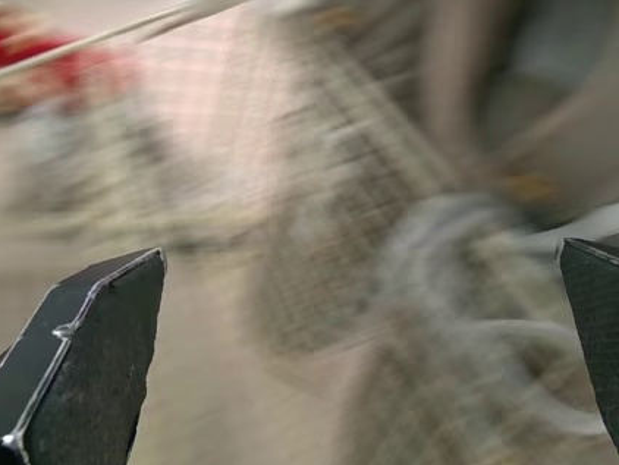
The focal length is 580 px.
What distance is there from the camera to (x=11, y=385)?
2.45 inches

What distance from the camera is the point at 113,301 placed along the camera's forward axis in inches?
3.18

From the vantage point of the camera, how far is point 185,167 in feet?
1.278

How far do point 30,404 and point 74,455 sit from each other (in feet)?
0.034

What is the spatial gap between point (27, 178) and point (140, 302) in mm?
309

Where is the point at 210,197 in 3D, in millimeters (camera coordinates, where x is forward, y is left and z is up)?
(375, 65, 23)

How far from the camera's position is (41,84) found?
1.288ft

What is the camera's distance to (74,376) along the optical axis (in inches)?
2.66

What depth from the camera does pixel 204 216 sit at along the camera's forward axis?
0.362 metres

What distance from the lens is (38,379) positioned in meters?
0.063

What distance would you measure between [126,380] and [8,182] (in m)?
0.319

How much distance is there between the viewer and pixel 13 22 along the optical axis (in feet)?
1.275

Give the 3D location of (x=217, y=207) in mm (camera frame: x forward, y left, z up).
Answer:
(369, 59, 16)

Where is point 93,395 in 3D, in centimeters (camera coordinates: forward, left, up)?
(7.2, 2.7, -2.0)

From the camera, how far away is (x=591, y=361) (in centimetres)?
9.5
